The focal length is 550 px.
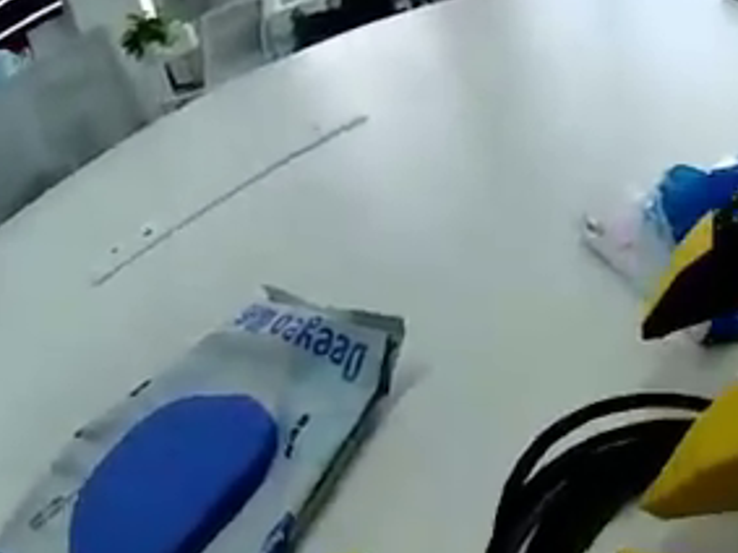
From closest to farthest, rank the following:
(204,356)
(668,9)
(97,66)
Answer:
1. (204,356)
2. (668,9)
3. (97,66)

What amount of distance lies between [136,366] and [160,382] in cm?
5.2

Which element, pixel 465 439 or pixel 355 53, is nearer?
pixel 465 439

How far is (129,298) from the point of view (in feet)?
1.22

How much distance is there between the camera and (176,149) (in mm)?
687

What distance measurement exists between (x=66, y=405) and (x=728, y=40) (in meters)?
0.72

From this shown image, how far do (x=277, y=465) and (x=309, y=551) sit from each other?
38mm

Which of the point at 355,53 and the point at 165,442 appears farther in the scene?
the point at 355,53

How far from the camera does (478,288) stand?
254mm

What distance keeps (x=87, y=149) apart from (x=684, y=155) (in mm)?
1070

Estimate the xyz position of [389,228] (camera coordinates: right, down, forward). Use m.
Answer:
(0.012, -0.028, 0.326)

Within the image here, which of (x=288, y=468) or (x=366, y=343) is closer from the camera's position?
(x=288, y=468)

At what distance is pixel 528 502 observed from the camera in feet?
0.48

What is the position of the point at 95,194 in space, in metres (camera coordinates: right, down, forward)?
(-0.373, -0.116, 0.677)

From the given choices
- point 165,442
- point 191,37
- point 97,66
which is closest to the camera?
point 165,442

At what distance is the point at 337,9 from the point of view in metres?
2.43

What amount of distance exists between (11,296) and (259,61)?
7.562 feet

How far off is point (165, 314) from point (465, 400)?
21.2 centimetres

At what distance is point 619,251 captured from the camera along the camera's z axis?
243mm

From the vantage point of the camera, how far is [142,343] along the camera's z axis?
1.029 ft

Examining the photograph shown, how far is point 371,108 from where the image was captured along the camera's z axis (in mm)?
550

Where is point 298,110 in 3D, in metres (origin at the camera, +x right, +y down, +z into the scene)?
(-0.087, -0.194, 0.630)

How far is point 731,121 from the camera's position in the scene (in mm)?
330
